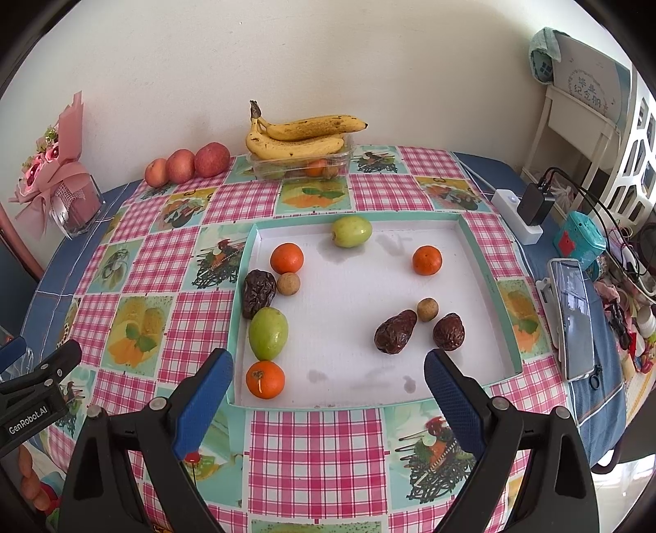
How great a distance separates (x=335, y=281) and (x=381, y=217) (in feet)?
0.354

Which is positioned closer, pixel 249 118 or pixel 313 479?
pixel 313 479

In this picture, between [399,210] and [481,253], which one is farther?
[399,210]

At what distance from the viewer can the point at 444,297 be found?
10.69 inches

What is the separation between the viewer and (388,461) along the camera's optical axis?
0.176 meters

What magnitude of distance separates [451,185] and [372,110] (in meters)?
0.231

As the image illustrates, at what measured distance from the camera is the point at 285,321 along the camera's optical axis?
23.7 centimetres

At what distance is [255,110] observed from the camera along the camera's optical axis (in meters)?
0.358

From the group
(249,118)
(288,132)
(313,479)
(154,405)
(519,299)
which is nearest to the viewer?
(154,405)

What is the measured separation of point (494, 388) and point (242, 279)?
305 mm

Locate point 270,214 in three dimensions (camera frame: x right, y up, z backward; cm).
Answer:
(-8.5, 10.2, -36.2)

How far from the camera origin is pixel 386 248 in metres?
0.317

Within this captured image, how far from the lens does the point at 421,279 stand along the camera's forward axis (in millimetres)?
287

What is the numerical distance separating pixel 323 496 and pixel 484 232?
0.395m

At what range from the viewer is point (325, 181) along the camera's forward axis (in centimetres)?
41.3

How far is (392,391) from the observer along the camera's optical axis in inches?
8.58

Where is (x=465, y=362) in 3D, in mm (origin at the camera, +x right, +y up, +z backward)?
(146, -84, -227)
